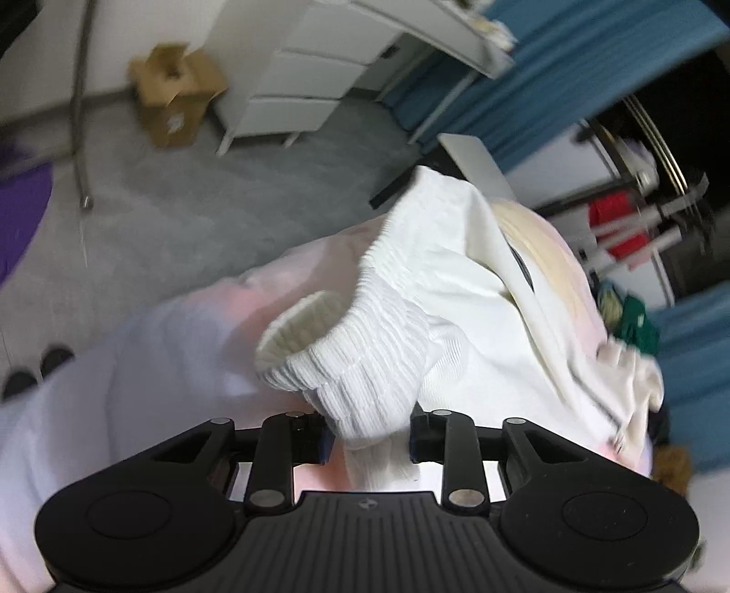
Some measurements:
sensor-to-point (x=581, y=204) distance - 0.895 m
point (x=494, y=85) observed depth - 1.405 m
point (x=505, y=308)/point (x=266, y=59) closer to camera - Point (x=505, y=308)
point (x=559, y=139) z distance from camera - 1.417 m
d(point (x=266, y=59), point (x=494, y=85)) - 1.286 m
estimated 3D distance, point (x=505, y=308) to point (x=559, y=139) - 1.672 m
